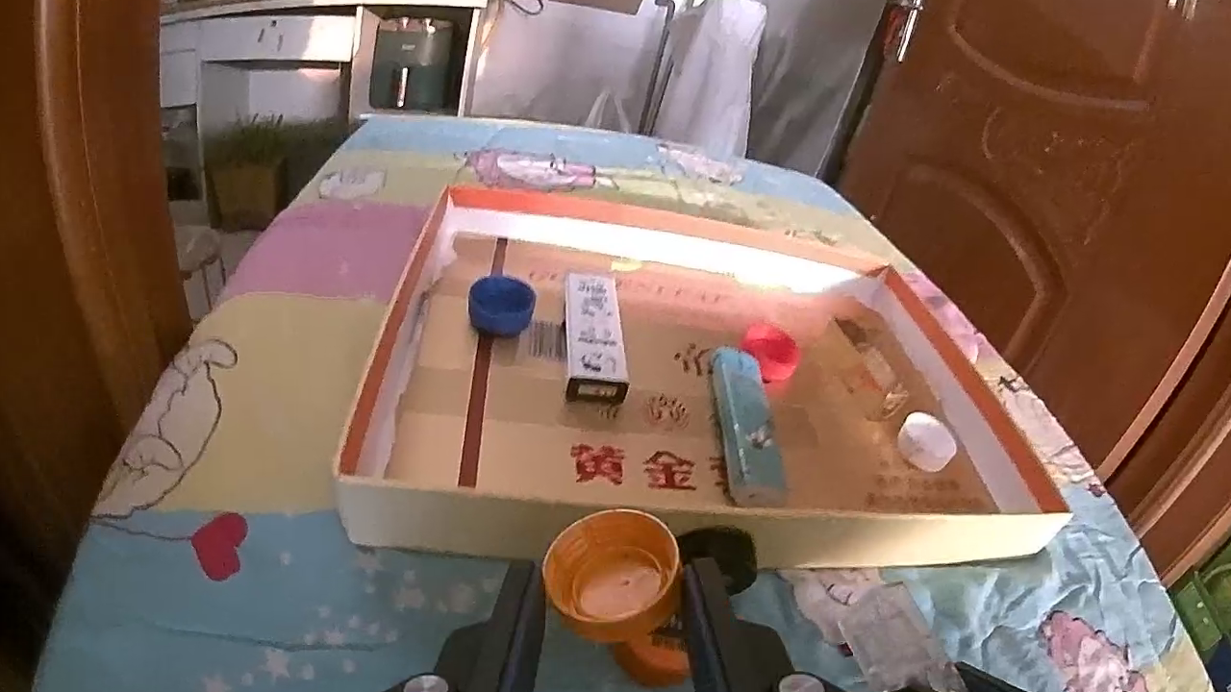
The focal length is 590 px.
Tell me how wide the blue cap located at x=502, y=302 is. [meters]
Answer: 0.030
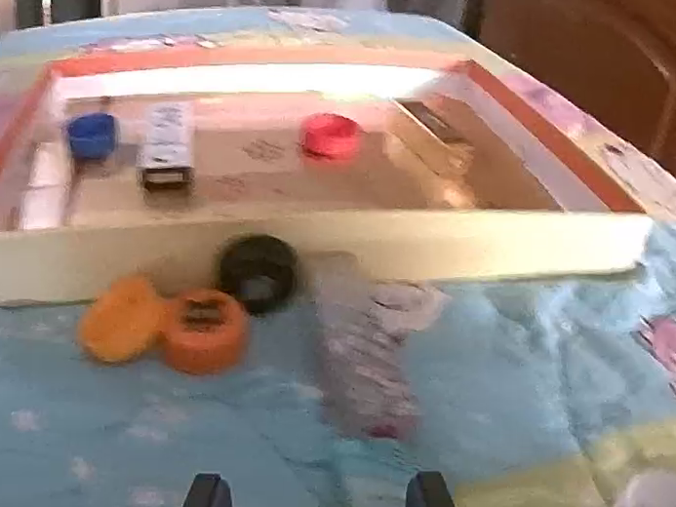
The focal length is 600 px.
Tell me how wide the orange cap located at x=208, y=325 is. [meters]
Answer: 0.028
